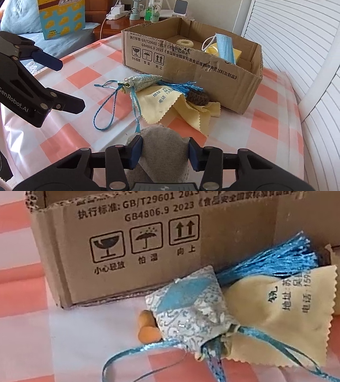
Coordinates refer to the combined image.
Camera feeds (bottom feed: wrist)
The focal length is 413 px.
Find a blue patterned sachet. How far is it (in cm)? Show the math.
Position in the image: (193, 313)
Endpoints: (161, 333), (224, 301)
Span in pixels = √((224 − 161)² + (333 − 301)²) = 71 px
True span ≈ 4.0 cm
Depth = focal length × true span ÷ span in pixels = 413 × 4.0 ÷ 71 = 23.3 cm
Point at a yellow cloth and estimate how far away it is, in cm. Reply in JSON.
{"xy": [284, 318], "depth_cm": 22.3}
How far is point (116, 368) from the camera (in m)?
0.234
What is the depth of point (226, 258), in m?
0.273
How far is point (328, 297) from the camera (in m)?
0.219
